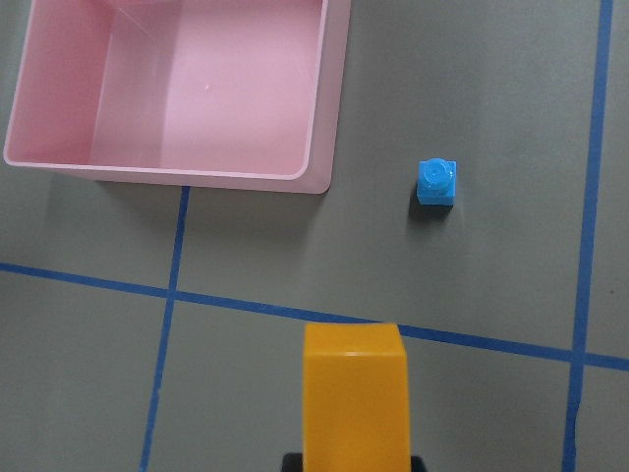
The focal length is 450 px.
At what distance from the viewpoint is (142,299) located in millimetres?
500

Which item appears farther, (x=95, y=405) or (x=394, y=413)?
(x=95, y=405)

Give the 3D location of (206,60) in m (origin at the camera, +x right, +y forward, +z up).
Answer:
(-0.123, 0.513, 0.196)

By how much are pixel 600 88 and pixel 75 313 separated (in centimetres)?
58.3

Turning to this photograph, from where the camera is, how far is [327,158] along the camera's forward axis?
429 millimetres

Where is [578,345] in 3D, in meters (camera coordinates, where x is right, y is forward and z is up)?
(0.217, 0.375, -0.092)

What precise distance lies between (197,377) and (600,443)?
0.37 meters

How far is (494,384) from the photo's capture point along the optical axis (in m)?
0.39

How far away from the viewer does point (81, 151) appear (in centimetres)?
53.2

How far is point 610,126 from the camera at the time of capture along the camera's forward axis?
38.8 cm

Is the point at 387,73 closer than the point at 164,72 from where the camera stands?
Yes

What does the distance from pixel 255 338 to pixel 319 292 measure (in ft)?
0.27

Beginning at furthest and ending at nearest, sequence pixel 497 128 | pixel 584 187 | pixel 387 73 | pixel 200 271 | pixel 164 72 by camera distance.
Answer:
pixel 164 72 → pixel 200 271 → pixel 387 73 → pixel 497 128 → pixel 584 187

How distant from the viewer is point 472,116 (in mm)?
423

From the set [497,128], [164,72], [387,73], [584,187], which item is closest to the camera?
[584,187]

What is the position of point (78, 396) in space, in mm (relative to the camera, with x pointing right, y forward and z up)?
(-266, 508, -182)

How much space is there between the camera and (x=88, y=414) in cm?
50.1

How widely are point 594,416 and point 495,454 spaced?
3.32 inches

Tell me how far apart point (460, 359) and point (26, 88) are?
501 millimetres

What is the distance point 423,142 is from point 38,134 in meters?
0.40

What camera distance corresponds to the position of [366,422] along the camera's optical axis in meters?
0.13

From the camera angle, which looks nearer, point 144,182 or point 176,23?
point 144,182

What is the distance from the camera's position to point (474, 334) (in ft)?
1.31
